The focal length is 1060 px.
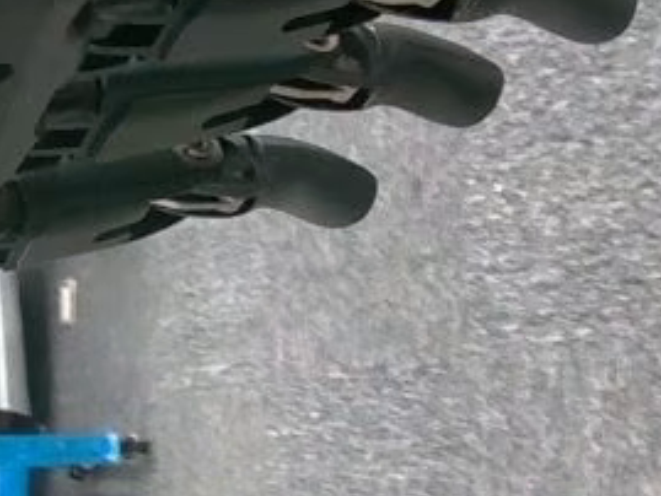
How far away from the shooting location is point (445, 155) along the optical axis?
98.7cm

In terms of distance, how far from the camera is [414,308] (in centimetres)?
102.0

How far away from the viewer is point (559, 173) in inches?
33.26

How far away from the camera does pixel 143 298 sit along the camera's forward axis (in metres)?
1.688

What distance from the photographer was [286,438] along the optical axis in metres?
1.239

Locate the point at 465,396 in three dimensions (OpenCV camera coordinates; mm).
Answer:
(122, 133, 936)

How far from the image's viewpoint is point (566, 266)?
2.720 ft

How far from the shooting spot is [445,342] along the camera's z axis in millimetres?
967

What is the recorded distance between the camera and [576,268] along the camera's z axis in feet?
2.692

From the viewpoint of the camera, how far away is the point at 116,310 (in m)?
1.795
